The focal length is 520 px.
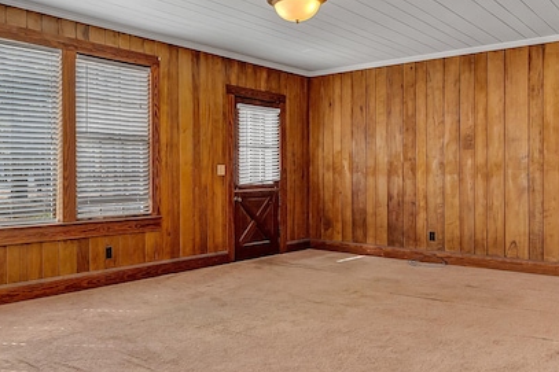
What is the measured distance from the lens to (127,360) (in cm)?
294

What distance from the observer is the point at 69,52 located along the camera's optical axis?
4.68 m

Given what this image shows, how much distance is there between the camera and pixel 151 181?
216 inches

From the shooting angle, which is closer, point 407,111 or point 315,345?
point 315,345

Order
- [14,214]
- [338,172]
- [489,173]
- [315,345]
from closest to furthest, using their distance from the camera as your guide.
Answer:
[315,345], [14,214], [489,173], [338,172]

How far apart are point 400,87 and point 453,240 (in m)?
2.05

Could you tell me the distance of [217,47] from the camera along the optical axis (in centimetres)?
609

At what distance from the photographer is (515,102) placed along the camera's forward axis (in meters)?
6.13

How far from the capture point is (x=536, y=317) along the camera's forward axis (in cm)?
413

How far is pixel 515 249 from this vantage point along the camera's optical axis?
618 cm

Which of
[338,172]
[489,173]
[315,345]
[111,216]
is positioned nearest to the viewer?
[315,345]

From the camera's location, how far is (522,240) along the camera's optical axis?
20.1 ft

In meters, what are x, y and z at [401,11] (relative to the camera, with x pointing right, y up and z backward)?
(1.10, 1.59, -4.85)

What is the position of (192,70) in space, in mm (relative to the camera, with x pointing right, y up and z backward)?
(-1016, 1349, -5944)

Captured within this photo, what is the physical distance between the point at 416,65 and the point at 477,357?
14.6 ft

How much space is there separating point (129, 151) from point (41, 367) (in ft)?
9.43

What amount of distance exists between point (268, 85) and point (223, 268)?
255 centimetres

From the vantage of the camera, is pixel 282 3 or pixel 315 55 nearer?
pixel 282 3

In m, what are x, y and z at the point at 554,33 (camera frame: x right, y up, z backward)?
(2.86, 1.61, -5.77)

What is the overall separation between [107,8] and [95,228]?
82.0 inches

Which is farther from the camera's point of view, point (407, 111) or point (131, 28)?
point (407, 111)

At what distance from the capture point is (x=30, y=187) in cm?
442

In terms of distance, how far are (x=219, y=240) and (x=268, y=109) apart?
1.96m
